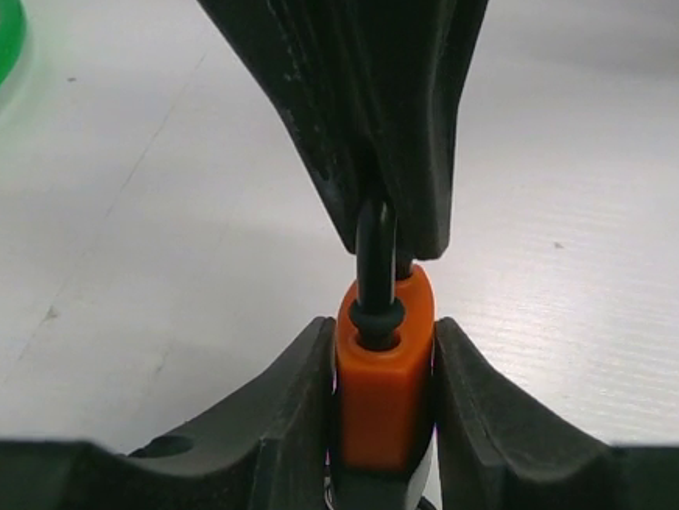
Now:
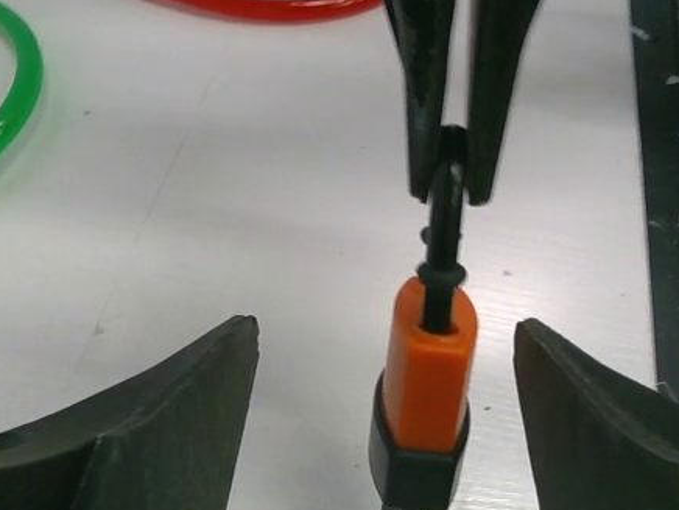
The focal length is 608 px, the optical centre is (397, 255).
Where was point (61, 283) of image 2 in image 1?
[17, 260]
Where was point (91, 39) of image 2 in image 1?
[85, 8]
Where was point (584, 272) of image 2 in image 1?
[660, 245]
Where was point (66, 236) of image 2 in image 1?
[30, 208]
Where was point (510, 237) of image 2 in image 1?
[562, 205]
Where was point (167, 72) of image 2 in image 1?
[164, 37]
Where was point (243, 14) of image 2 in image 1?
out of view
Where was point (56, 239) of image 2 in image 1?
[19, 212]
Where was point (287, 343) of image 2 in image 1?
[279, 331]
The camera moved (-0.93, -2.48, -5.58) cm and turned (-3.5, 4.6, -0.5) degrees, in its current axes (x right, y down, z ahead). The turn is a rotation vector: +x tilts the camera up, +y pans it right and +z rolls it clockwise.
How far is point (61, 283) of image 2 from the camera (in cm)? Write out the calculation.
Match in image 1: (17, 260)
Lens distortion: small
Corrected for the turn = (17, 260) rotated by (3.5, -4.6, 0.5) degrees = (-55, 218)
Parallax in x = -55 - 61 = -116 px
Pixels from centre = -55 - 397 = -452 px
Depth = (focal length * move right - pixels from centre * move ahead) / parallax = (608 * (-0.93) - (-452) * (-5.58)) / (-116) = (-565.44 - 2522.16) / (-116) = -3087.6 / (-116) = 26.6 cm
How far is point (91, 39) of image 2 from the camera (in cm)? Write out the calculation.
Match in image 1: (85, 8)
Lens distortion: small
Corrected for the turn = (85, 8) rotated by (3.5, -4.6, 0.5) degrees = (13, -53)
Parallax in y = -53 - 39 = -92 px
Pixels from centre = -53 - 255 = -308 px
Depth = (focal length * move down - pixels from centre * move ahead) / parallax = (608 * (-2.48) - (-308) * (-5.58)) / (-92) = (-1507.84 - 1718.64) / (-92) = -3226.48 / (-92) = 35.1 cm
